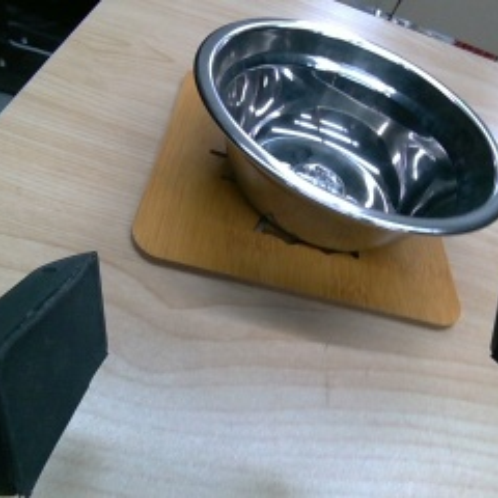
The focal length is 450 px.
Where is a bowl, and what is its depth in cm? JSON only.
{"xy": [351, 129], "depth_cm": 23.7}
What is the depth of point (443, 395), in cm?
16.6
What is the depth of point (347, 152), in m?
0.236
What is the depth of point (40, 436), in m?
0.068
